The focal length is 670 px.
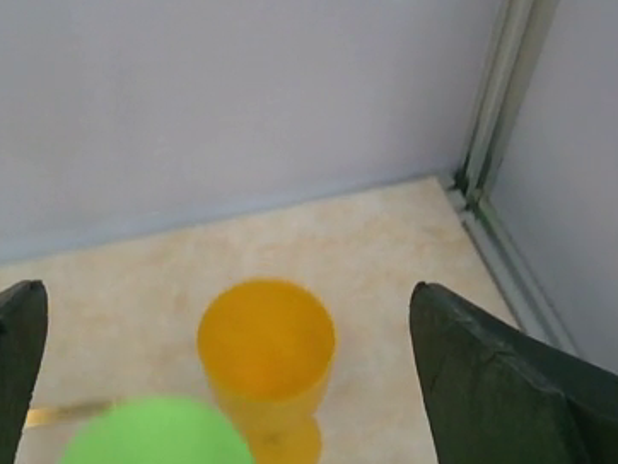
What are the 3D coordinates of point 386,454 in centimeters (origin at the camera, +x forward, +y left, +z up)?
(52.7, -5.8, -17.0)

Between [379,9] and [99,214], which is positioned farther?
[99,214]

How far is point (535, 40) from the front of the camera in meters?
0.584

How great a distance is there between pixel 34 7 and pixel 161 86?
122 mm

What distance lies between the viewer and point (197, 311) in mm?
600

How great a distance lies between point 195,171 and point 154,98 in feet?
0.325

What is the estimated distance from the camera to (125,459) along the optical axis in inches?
9.24

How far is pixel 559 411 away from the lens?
3.44 inches

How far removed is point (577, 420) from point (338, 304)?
0.526 meters

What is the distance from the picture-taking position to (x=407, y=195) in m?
0.693

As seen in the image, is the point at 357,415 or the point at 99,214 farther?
the point at 99,214

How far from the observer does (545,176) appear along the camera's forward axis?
0.624 m

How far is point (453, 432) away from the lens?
0.127m

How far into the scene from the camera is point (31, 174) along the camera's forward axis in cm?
58.8

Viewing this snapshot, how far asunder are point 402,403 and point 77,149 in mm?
353

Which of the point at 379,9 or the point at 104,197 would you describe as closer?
the point at 379,9

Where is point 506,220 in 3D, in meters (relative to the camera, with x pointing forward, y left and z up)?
(0.704, -0.200, 0.012)

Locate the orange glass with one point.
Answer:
[267,342]
